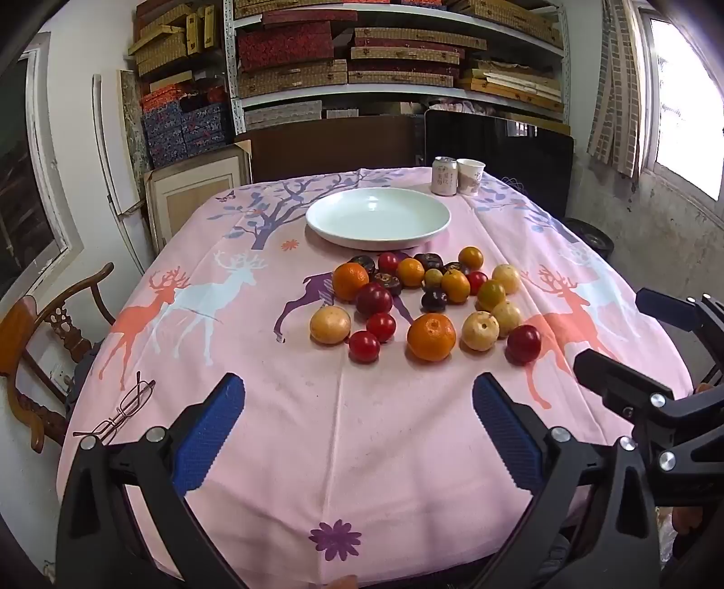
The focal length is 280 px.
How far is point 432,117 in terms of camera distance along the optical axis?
1.081m

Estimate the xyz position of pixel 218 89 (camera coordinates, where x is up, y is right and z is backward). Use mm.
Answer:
(1184, -788, -1093)

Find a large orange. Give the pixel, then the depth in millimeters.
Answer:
(431, 337), 254 millimeters

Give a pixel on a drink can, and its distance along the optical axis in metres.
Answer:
[445,176], 0.596 metres

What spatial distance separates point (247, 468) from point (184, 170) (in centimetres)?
147.9

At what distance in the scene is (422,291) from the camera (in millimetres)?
354

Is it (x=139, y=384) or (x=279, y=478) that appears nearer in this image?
(x=279, y=478)

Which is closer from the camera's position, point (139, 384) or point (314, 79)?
point (139, 384)

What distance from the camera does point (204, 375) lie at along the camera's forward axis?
0.853 feet

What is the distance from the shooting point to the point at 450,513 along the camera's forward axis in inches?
6.08

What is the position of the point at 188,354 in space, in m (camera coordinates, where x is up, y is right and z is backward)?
(-0.066, -0.198, -0.280)

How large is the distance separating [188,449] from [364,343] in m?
0.212

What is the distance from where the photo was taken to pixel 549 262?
38.7 cm

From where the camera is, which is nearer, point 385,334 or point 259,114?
point 385,334

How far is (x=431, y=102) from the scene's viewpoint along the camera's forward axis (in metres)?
1.187

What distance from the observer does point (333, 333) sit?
11.07 inches

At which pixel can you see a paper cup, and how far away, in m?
[471, 176], 0.590 m

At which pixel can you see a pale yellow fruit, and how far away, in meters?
[481, 331], 0.260 meters

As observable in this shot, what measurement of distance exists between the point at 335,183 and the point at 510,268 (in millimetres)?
525

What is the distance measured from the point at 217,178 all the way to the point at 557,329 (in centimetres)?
145.6

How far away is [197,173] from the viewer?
1.150 m

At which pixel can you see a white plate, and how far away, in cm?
(378, 218), 51.4 cm
